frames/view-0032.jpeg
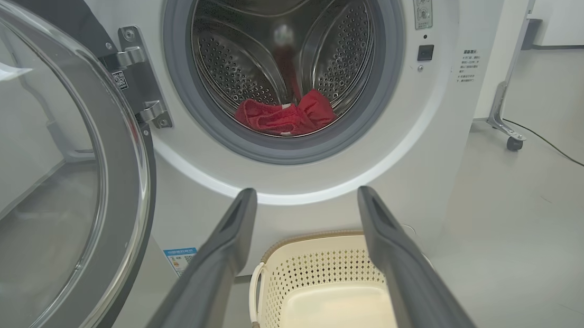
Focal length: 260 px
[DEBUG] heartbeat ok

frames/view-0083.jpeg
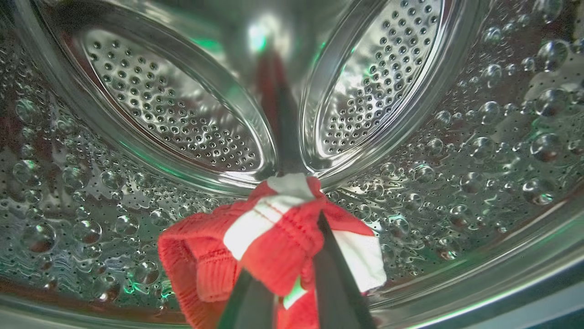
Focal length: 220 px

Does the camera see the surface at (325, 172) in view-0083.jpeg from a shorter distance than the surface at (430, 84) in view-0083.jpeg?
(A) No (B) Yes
(A)

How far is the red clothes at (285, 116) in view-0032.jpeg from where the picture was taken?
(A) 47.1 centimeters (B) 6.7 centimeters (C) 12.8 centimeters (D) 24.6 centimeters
(A)

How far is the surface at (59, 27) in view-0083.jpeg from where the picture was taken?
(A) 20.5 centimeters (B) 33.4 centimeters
(A)

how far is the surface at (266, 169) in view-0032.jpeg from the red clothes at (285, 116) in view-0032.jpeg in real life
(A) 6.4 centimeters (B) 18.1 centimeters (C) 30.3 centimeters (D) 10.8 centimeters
(D)

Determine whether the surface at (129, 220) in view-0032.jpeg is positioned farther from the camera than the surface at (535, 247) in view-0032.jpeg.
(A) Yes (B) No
(B)

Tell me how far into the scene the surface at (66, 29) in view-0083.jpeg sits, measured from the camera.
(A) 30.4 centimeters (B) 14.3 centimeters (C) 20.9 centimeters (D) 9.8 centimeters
(C)

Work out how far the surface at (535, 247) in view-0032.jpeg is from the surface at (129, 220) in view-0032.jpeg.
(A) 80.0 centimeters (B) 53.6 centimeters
(A)

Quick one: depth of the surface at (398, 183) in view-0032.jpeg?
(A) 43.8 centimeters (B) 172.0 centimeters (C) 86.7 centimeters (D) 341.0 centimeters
(A)

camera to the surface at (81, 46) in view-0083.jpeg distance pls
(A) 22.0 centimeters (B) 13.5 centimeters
(A)

